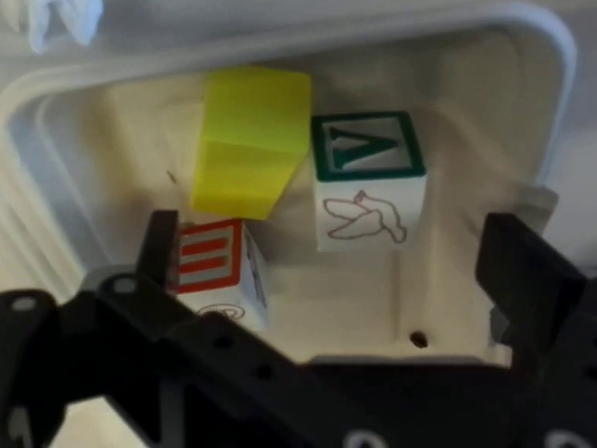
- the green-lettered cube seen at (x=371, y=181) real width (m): 0.03
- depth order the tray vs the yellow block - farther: tray
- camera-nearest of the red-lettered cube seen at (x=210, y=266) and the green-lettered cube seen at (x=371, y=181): green-lettered cube
